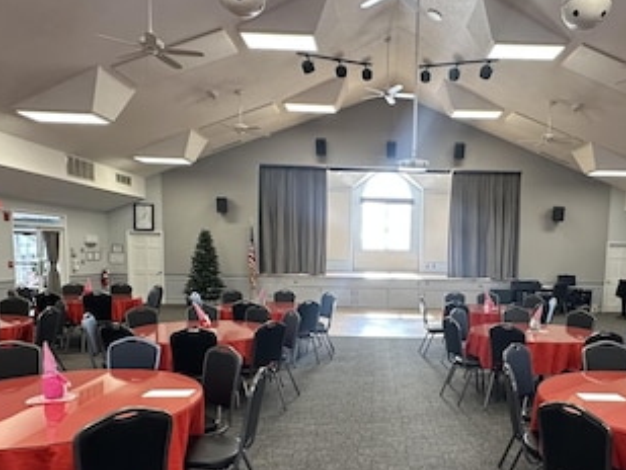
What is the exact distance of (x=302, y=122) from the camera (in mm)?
14143

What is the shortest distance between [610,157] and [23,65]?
9.96 meters

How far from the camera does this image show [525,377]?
384 centimetres

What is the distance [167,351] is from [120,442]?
2.78m

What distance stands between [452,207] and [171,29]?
29.2 feet

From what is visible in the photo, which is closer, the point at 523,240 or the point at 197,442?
the point at 197,442

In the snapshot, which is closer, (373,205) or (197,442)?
(197,442)

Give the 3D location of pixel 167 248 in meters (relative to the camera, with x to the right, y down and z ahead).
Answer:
(-3.70, 0.48, 14.60)

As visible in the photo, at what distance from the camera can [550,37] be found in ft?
19.3

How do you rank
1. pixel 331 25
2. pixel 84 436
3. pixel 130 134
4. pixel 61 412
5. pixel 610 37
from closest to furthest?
pixel 84 436 < pixel 61 412 < pixel 610 37 < pixel 331 25 < pixel 130 134

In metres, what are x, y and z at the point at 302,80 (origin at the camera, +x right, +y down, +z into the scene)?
(-0.08, -2.88, 10.68)

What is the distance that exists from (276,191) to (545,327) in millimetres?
9426

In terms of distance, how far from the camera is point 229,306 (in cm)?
798

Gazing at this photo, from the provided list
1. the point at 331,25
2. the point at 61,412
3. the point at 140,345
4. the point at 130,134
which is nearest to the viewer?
the point at 61,412

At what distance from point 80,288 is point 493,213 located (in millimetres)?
9830

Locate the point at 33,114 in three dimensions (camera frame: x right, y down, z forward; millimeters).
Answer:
(-3370, -1402, 7372)

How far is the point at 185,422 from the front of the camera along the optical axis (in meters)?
2.93

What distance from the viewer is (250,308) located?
7052mm

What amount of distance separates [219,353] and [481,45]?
514 cm

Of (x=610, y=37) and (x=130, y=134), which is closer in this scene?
(x=610, y=37)

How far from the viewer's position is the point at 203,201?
571 inches

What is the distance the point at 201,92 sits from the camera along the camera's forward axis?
968 cm

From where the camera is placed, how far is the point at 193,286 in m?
13.7
